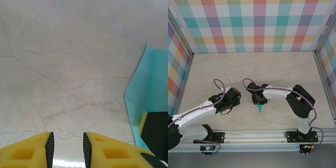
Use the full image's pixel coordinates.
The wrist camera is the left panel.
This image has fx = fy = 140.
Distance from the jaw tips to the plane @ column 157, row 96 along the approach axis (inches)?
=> ~5.0in
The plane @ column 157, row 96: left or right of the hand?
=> right
